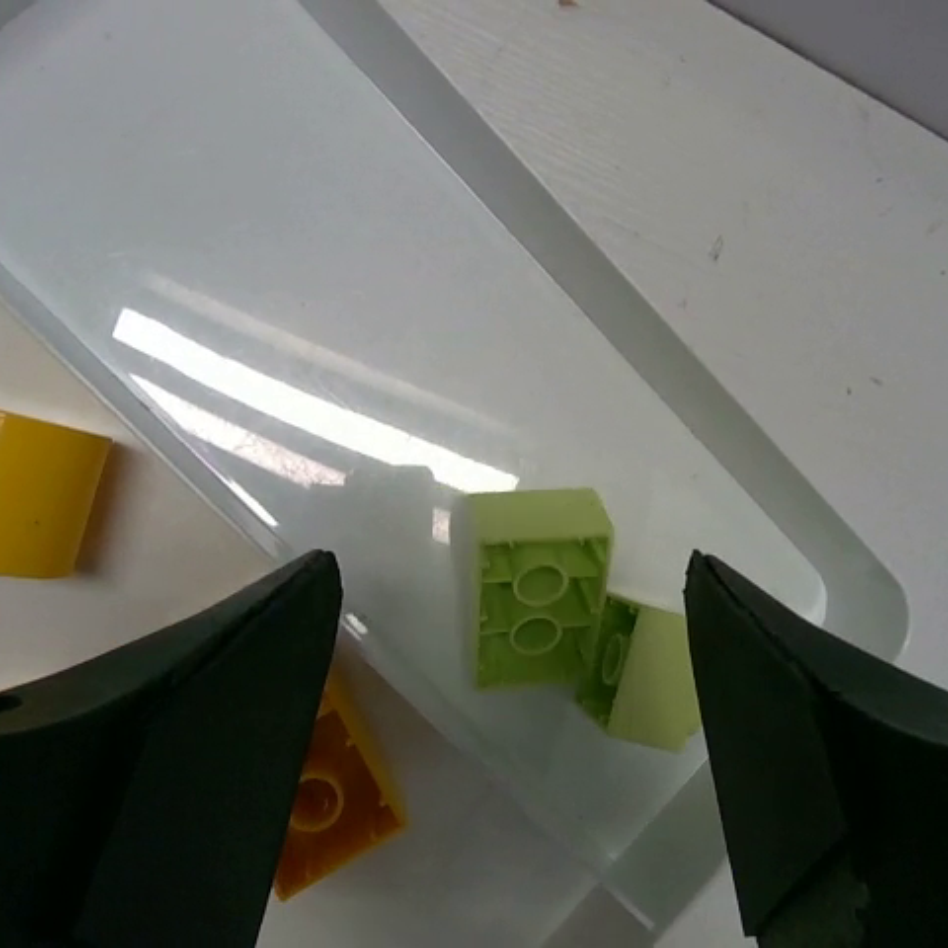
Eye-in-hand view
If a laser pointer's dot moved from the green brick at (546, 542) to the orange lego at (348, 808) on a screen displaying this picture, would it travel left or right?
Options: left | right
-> left
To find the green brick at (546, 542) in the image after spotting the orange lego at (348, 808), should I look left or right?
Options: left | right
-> right
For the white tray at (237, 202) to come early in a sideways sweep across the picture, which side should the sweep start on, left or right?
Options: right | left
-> left
